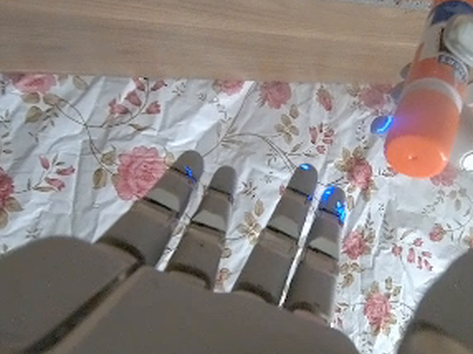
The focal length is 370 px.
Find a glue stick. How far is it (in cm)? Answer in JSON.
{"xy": [425, 124], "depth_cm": 15.2}
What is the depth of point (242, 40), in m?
0.502
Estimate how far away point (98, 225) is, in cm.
54.5
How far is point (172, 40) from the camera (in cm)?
47.7
